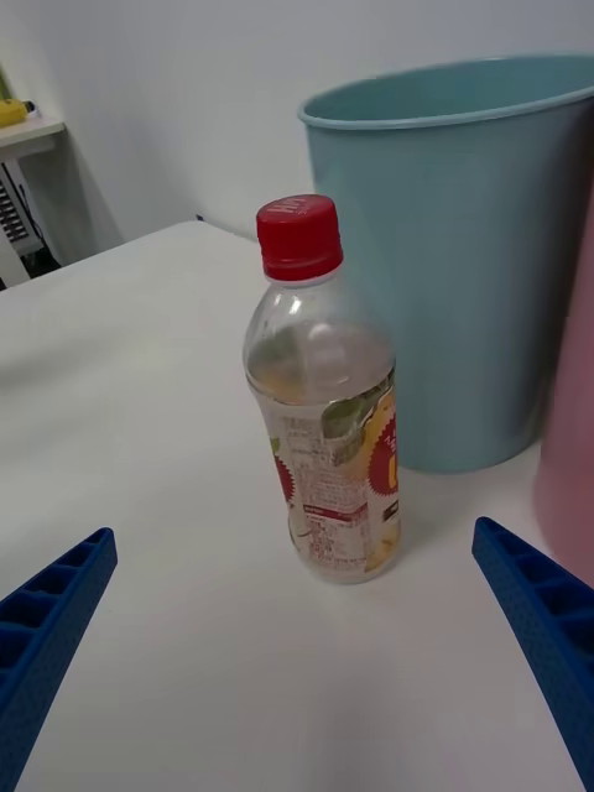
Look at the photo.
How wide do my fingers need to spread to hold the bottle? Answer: 59 millimeters
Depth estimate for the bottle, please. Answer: 195 millimeters
